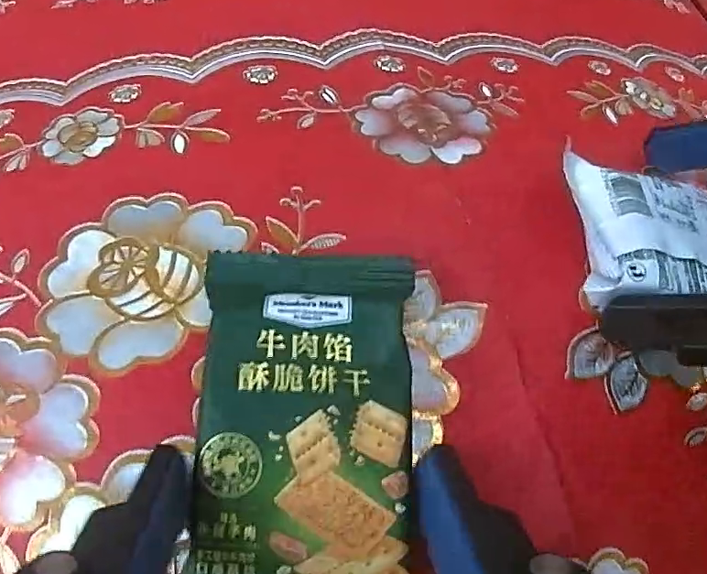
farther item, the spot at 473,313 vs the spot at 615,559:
the spot at 473,313
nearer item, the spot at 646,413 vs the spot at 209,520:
the spot at 209,520
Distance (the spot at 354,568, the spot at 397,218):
0.099m
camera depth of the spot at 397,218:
0.165m
